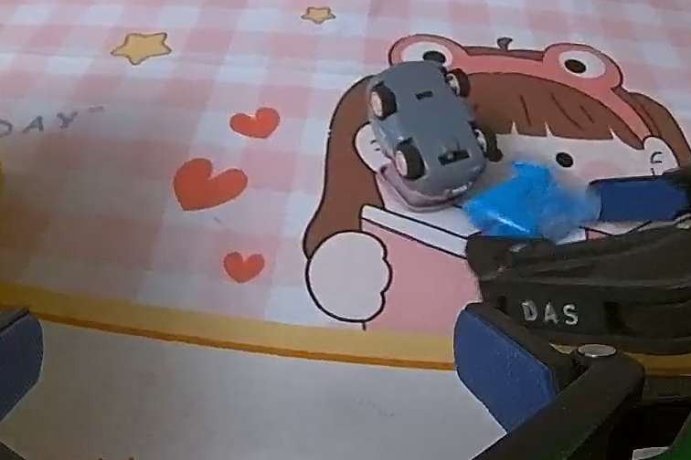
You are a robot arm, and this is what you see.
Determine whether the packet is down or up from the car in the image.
down

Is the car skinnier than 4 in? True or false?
true

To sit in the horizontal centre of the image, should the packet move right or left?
left

